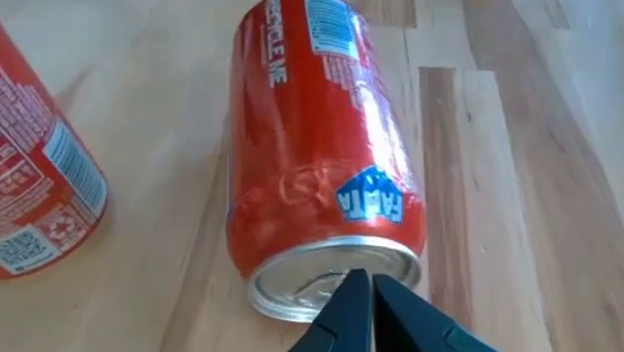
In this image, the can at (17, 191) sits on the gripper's left.
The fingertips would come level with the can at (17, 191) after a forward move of 3 cm.
